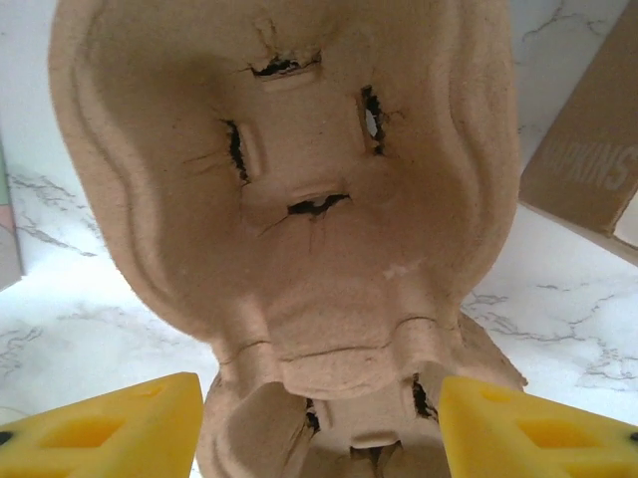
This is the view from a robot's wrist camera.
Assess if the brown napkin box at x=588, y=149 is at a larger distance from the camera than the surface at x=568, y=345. No
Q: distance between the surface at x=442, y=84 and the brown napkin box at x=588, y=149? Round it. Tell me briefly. About 7 centimeters.
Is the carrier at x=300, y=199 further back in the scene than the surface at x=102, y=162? Yes
